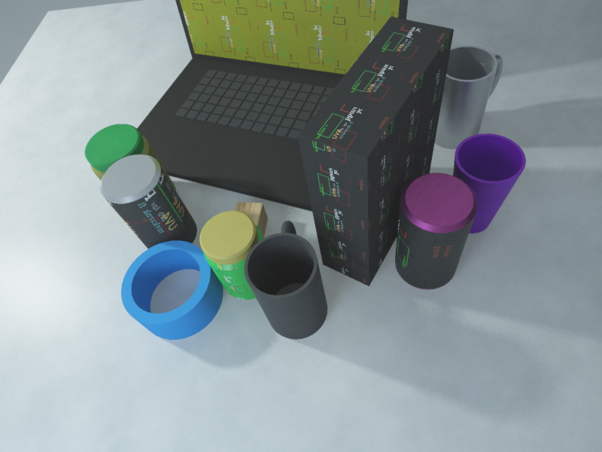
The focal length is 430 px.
The straight-line distance between the mug at pixel (466, 93) and the cup at pixel (488, 166) is 0.091 m.
From where the picture was taken, the laptop at pixel (257, 89) is about 0.668 m away.
The spot at pixel (41, 160) and the laptop at pixel (257, 89) are 0.352 m apart.
The actual distance between the spot at pixel (391, 276) and the spot at pixel (83, 438) is close to 0.356 m.
